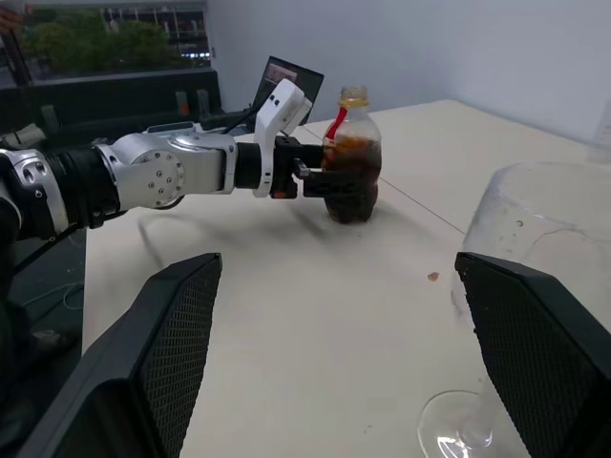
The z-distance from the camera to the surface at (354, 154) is 380 mm.
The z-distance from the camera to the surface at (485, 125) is 667 mm.
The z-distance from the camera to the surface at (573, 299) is 70 mm.
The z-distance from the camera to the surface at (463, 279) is 102 mm.
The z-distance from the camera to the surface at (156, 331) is 63 mm.
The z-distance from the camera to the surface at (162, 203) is 345 mm.
